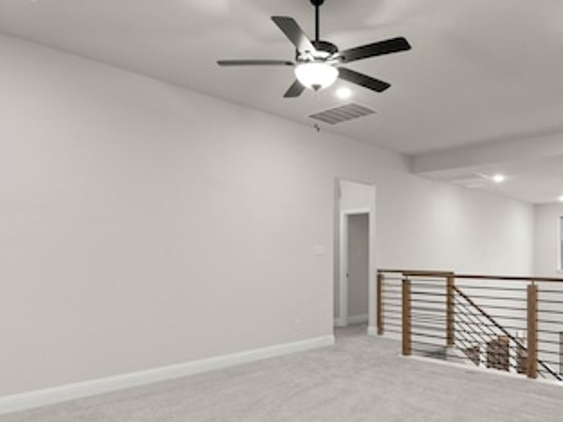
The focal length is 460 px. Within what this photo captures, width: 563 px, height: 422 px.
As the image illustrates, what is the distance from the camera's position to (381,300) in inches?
273

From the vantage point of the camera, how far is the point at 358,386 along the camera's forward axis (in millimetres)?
4147

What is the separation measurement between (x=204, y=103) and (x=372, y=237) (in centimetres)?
339

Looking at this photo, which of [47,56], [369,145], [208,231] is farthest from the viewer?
[369,145]

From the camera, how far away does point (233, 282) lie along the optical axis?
17.2 feet

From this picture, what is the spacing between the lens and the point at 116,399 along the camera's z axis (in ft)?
12.9

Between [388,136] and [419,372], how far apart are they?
11.3 feet

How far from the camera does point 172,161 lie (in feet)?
16.0

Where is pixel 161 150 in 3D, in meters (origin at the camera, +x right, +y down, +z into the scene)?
(-1.18, -0.58, 4.82)

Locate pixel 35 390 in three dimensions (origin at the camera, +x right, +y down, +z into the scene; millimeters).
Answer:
(-1999, 1494, 3815)

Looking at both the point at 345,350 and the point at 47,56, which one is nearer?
the point at 47,56

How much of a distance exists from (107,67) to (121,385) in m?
2.94

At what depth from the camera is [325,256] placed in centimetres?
629

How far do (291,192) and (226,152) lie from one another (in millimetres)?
1051

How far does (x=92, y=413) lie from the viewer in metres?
3.59

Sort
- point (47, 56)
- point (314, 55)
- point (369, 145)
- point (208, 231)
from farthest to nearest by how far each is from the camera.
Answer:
point (369, 145) > point (208, 231) > point (47, 56) > point (314, 55)

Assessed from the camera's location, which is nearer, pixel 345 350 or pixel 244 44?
pixel 244 44

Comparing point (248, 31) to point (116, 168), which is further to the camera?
point (116, 168)

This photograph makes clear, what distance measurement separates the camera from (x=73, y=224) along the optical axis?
13.7ft

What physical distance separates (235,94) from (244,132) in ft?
1.65

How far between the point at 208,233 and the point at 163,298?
86cm

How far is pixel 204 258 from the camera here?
5037 mm

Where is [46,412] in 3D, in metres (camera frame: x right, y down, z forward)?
(-1.84, 1.61, 3.66)
